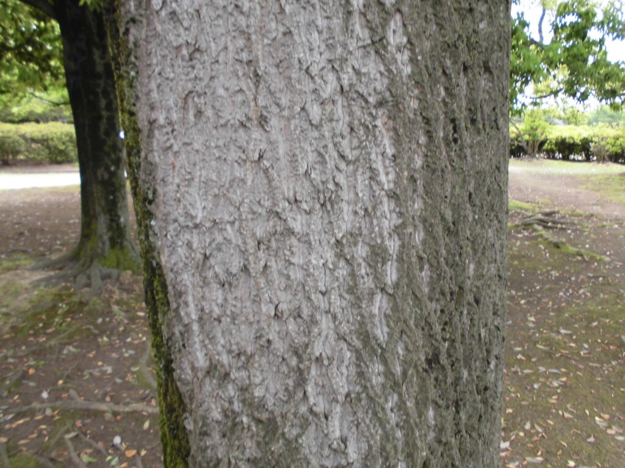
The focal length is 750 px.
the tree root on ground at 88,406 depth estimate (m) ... 3.9
